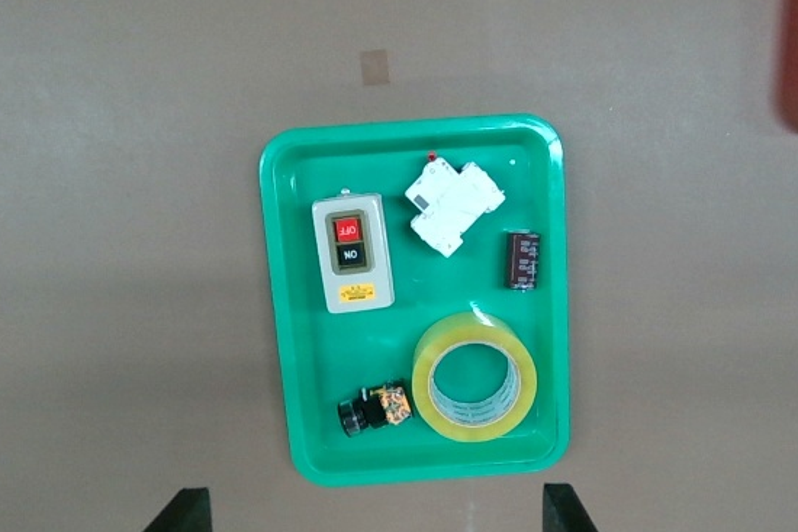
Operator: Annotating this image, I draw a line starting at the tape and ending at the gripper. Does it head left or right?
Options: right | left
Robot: left
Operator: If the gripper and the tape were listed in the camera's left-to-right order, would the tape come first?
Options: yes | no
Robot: no
